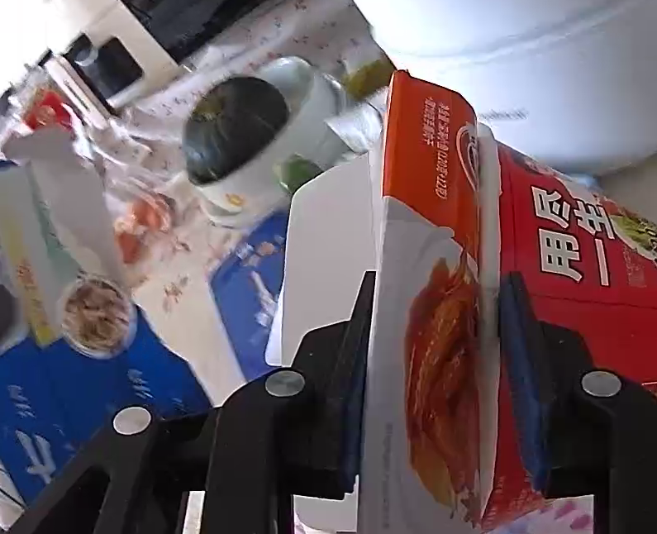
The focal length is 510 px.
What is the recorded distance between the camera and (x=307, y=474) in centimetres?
7.6

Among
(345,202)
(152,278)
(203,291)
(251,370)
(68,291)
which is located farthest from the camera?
(152,278)

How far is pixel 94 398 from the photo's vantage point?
17.8 centimetres

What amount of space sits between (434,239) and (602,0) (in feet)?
0.507

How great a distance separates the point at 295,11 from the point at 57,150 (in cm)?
38.6

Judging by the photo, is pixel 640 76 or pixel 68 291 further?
pixel 640 76

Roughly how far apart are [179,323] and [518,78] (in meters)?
0.386

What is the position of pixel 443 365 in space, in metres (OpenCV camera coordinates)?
(0.023, 0.021, 0.104)

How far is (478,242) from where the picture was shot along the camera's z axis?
11.7 centimetres

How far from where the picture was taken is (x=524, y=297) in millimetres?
104

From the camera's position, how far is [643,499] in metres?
0.053

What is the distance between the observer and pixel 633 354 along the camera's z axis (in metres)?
0.127

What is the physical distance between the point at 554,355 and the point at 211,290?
0.355 m

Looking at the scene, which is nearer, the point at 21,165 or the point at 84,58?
the point at 21,165

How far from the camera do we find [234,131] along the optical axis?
1.351 ft

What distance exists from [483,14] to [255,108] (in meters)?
0.257

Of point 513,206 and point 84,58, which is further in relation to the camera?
point 84,58

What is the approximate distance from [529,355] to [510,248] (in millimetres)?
40

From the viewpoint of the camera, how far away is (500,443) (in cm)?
10.5

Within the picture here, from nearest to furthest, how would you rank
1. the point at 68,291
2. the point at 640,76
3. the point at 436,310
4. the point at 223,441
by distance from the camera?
1. the point at 223,441
2. the point at 436,310
3. the point at 68,291
4. the point at 640,76

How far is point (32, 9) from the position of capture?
22.67 inches

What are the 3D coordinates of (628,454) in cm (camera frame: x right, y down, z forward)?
(4.0, 2.9, 6.1)

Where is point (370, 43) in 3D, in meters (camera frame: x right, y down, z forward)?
(0.040, -0.242, 0.516)
